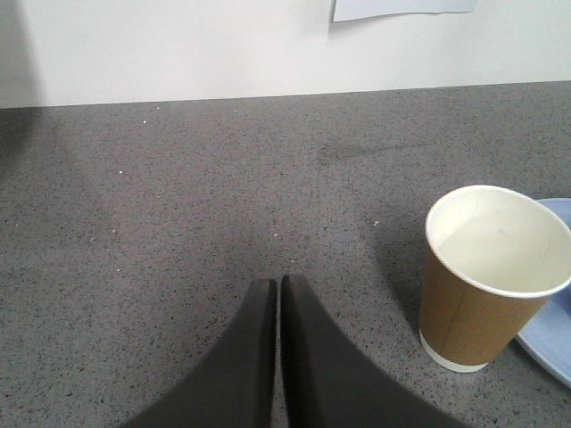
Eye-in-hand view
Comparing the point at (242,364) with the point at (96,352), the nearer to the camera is the point at (242,364).
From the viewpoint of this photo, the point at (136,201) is forty-nine centimetres away.
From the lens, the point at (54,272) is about forty-two centimetres away.
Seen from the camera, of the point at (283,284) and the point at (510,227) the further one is the point at (510,227).
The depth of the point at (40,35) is fifty-six centimetres.
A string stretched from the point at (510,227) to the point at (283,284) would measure twenty-seven centimetres.
